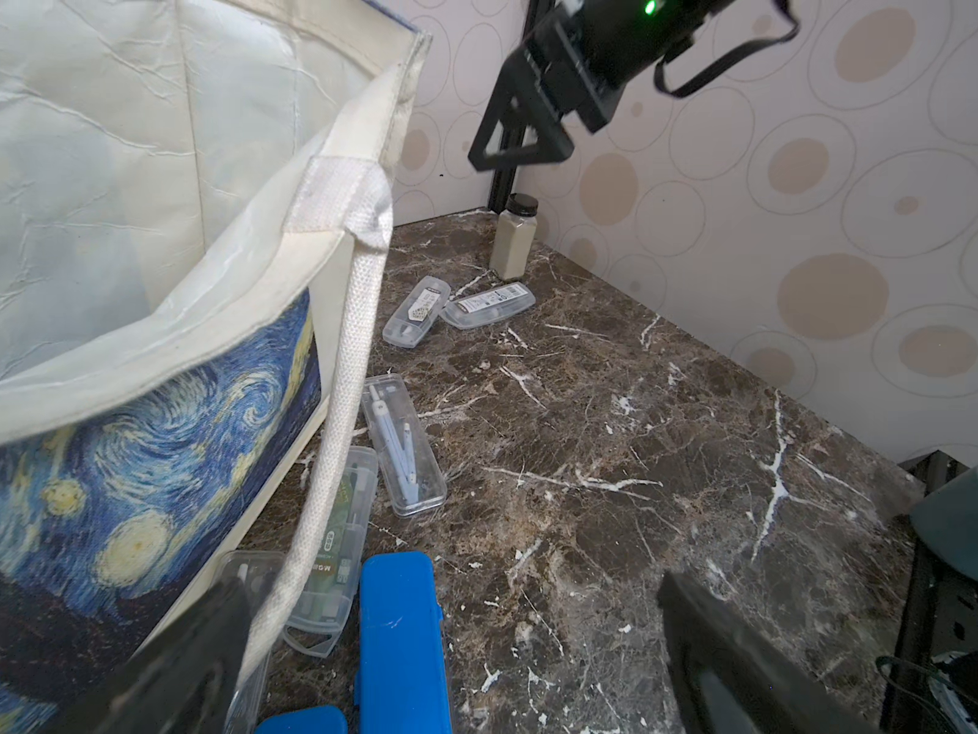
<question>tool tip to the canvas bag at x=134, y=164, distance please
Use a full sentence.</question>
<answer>The canvas bag at x=134, y=164 sits 0.289 meters from the gripper's fingertips.</answer>
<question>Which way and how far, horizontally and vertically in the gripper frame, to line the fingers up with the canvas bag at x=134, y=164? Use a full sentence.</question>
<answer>In the gripper's frame, pointing the fingers straight at the canvas bag at x=134, y=164 calls for a shift of 0.188 meters to the left and 0.078 meters up.</answer>
